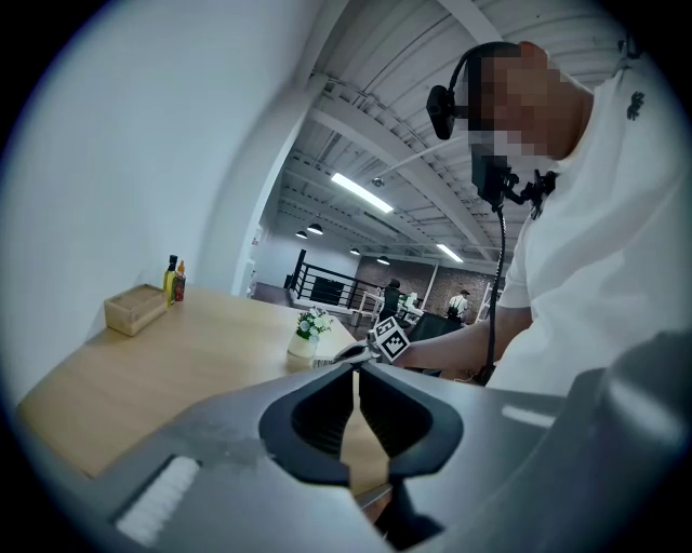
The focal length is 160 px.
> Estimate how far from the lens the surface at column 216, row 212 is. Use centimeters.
93.0 centimeters
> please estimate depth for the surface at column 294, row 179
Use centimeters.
383.8 centimeters
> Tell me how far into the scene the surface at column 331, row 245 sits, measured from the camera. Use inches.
191.2 inches
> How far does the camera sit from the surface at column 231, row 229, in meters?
1.057 meters
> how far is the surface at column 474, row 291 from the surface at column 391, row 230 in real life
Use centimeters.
275.4 centimeters
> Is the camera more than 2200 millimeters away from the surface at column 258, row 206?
no
